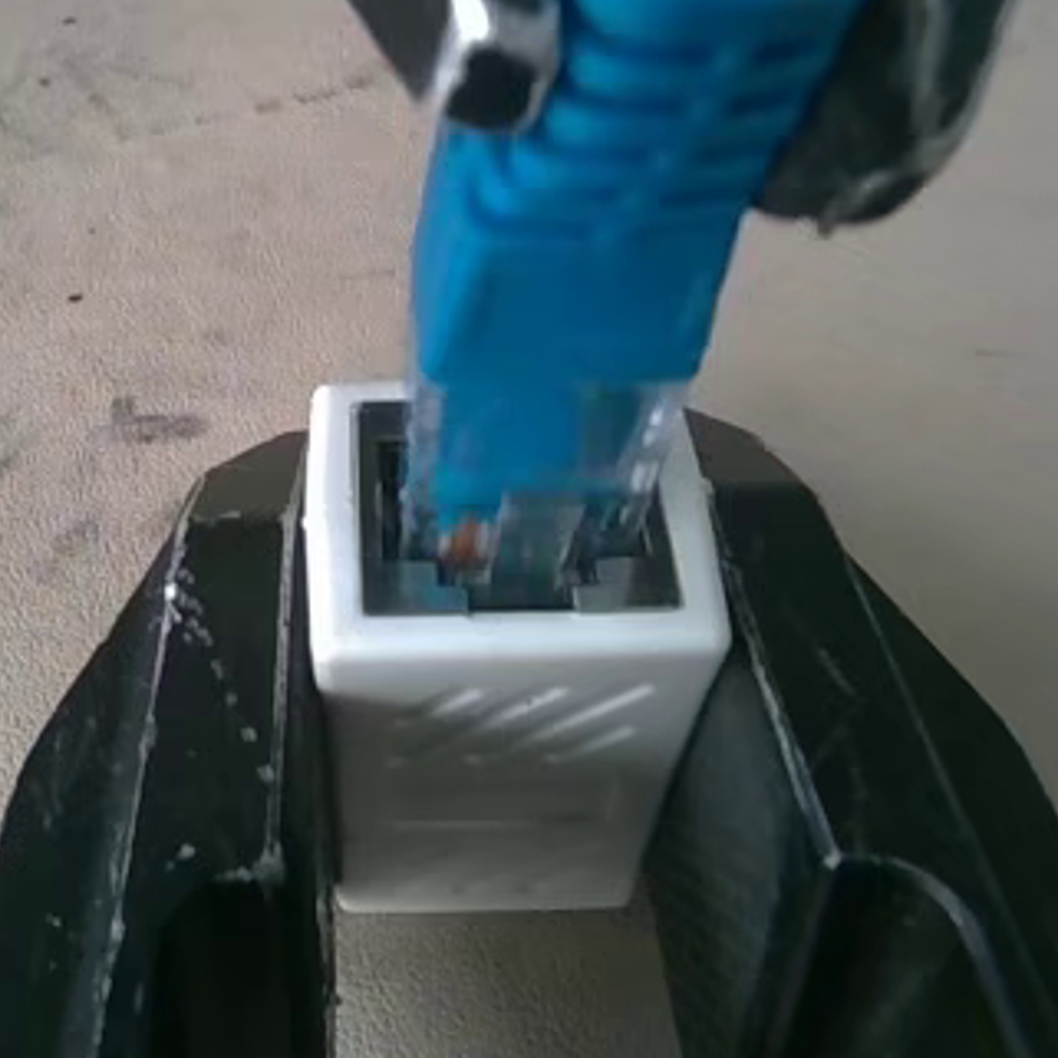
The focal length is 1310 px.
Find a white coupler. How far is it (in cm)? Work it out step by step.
Location: (515, 677)
Opposite edges: (311, 646), (730, 646)
Size in the image = 730 - 311 = 419 px
Actual size: about 2.3 cm
Distance = focal length * actual size / size in the image = 1310 * 2.3 / 419 = 7.2 cm
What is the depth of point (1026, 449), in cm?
11.5
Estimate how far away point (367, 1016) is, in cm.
8.1
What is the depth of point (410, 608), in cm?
7.3
